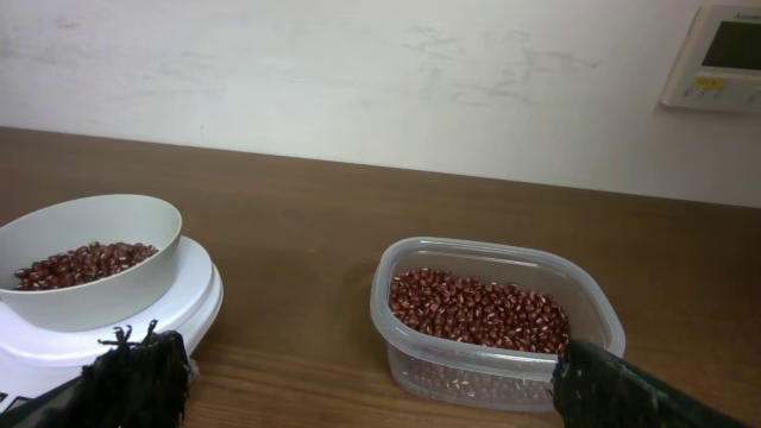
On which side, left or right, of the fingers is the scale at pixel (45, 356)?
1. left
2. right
1

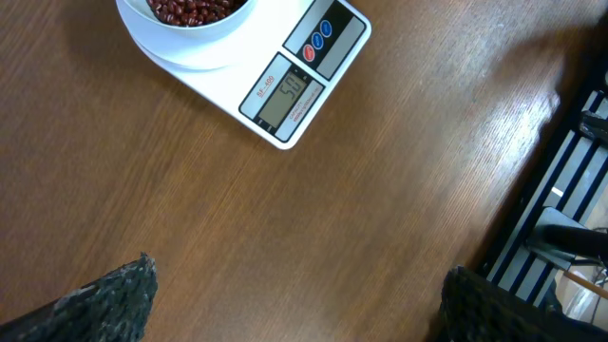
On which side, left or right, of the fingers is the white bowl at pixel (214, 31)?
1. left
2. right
1

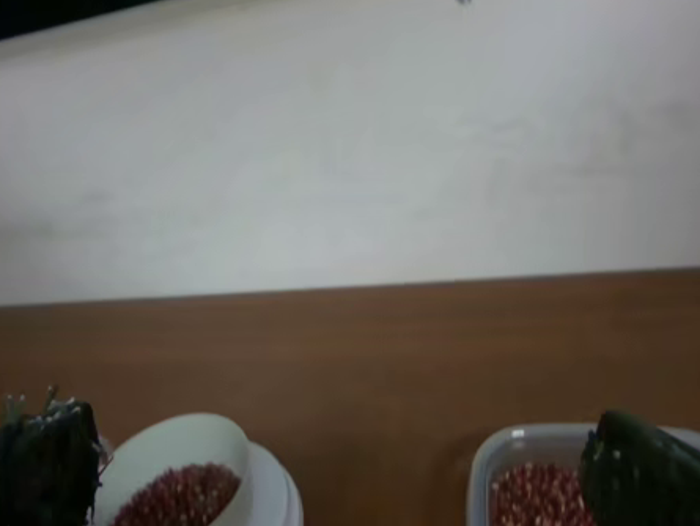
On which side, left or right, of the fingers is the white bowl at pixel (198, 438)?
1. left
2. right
1

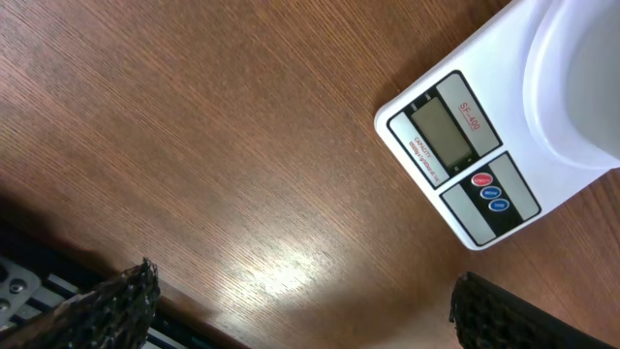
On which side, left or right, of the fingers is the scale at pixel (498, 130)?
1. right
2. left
1

